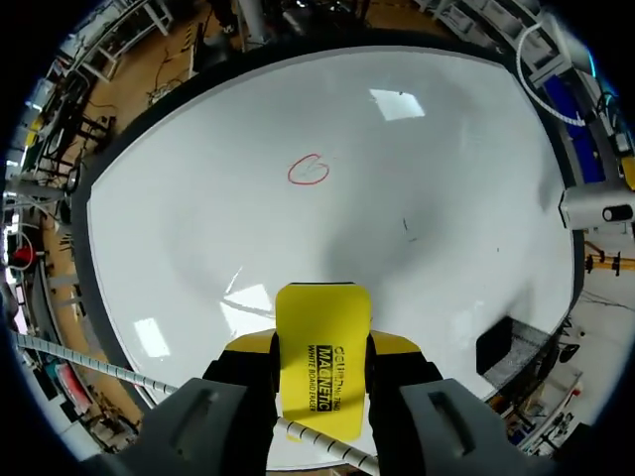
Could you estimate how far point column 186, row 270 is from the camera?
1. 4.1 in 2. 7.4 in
2.

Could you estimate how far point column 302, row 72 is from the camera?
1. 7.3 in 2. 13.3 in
1.

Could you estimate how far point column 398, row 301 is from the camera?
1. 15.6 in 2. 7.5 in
2.

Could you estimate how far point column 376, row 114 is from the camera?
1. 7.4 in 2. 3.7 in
1.

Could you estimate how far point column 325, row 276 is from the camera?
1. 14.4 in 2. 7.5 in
2.

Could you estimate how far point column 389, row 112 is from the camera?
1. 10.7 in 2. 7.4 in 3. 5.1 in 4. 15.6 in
2.

